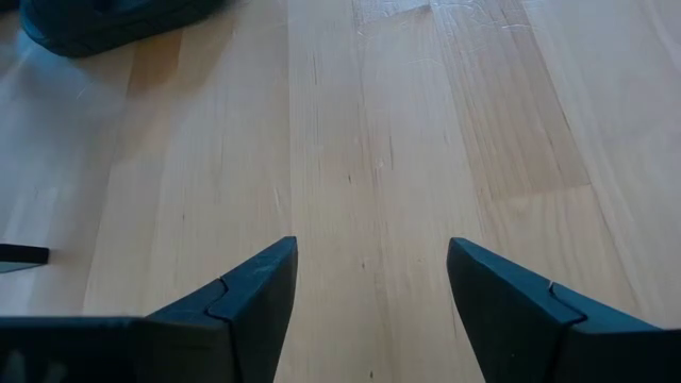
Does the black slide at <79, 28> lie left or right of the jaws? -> left
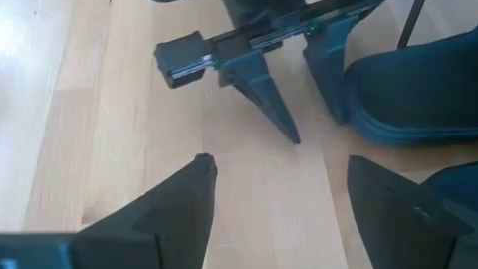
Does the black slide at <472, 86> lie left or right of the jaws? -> right
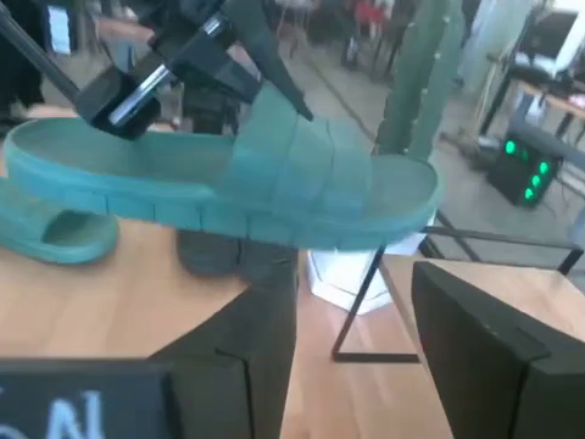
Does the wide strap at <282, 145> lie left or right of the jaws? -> left
